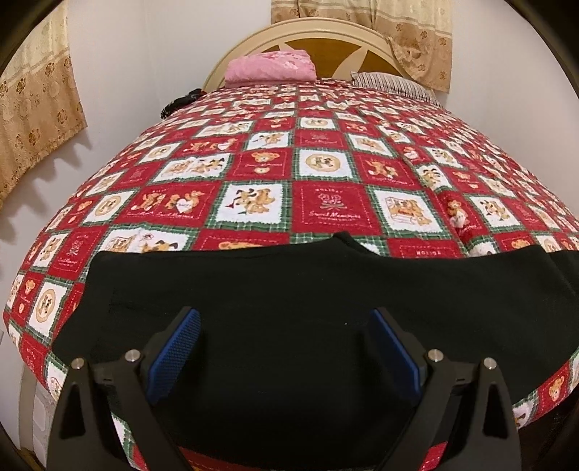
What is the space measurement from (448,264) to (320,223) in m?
0.129

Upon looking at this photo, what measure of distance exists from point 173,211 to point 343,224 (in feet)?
0.641

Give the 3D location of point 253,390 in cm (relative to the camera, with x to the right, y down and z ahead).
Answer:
(-1.6, 7.8, 10.2)

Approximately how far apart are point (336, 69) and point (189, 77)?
1161 mm

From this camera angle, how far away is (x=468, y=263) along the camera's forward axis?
0.148 metres

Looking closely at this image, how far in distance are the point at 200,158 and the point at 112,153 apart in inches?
53.38

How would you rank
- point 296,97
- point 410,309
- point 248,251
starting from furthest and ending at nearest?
point 296,97 → point 248,251 → point 410,309

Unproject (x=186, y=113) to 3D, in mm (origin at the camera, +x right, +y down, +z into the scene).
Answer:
(-375, -520, 687)

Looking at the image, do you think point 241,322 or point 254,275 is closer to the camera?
point 241,322

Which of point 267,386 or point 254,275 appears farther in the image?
point 254,275

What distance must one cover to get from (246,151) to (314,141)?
116 mm

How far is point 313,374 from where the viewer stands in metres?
0.108

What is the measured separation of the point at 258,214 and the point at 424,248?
174 mm

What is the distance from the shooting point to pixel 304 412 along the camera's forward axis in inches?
3.66

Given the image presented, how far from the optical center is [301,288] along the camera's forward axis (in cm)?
14.6

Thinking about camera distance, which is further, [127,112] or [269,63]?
[127,112]

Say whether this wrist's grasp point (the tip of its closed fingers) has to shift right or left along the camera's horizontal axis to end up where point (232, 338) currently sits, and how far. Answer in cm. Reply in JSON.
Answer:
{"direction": "left", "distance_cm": 3.0}

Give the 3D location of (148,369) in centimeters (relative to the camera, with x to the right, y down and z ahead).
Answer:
(-4.8, 4.3, 5.9)

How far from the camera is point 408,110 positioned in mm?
628

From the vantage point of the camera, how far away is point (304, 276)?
15.2cm

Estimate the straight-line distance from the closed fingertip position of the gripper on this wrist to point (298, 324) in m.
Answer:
0.016

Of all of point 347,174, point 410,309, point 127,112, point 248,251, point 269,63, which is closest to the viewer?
point 410,309

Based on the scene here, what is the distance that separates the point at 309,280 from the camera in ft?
0.493

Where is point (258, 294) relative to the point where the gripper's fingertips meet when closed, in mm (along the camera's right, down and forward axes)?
(-16, -3, 15)

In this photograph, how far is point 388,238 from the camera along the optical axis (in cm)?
19.8

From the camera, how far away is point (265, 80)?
102.4 centimetres

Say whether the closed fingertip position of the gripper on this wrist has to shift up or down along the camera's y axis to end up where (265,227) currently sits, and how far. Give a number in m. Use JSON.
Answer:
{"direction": "up", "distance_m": 0.054}
